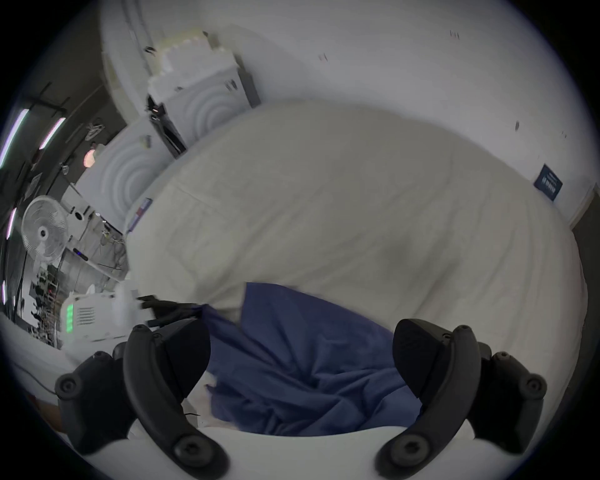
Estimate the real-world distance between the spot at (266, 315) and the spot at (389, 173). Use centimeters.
37.8 cm

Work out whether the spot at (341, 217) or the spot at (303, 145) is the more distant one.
the spot at (303, 145)

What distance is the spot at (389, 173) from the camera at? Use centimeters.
34.8 cm

